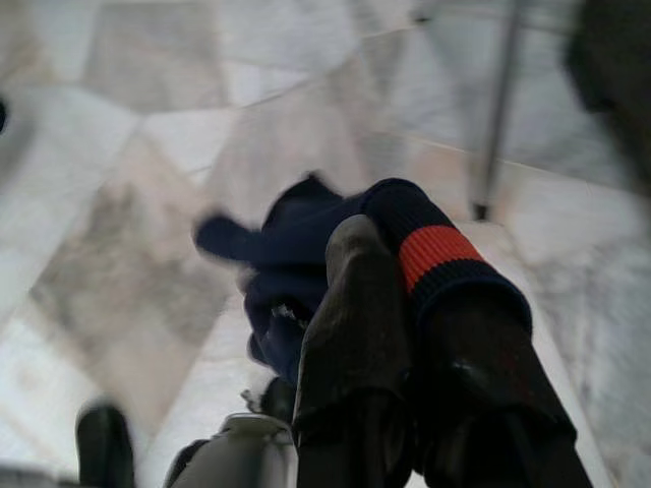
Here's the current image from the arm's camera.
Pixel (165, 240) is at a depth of 69.5 centimeters.
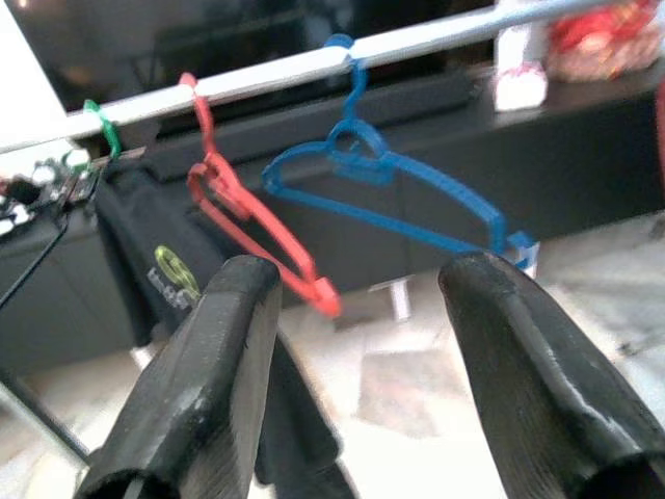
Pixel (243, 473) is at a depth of 6.8 centimeters.
